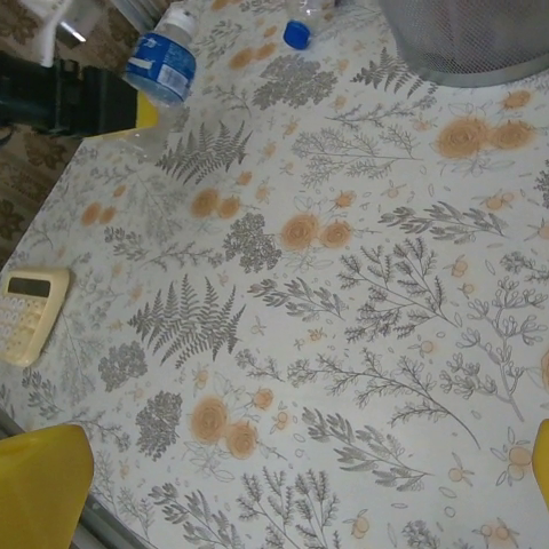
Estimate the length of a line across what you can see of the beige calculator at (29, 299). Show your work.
Real size ≈ 12.4 cm
Endpoints: (2, 359), (44, 268)
Size in pixels = √((44 − 2)² + (359 − 268)²) = 100 px
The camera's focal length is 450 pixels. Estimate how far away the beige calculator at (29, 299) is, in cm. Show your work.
Depth = focal length × real size ÷ size in pixels = 450 × 12.4 ÷ 100 = 55.8 cm
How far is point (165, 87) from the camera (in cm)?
45.6
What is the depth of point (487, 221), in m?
0.356
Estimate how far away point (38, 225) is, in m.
0.691
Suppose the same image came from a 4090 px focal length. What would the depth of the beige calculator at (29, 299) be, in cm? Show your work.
Depth = focal length × real size ÷ size in pixels = 4090 × 12.4 ÷ 100 = 507.2 cm
